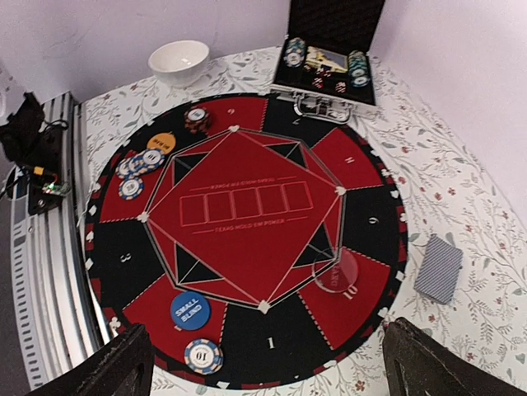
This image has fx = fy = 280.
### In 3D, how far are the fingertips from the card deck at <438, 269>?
34.0cm.

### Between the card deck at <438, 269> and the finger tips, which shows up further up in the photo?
The card deck at <438, 269>.

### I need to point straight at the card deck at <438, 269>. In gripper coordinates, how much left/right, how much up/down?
Right: 24.1cm, down: 14.4cm.

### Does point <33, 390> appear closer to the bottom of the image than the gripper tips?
Yes.

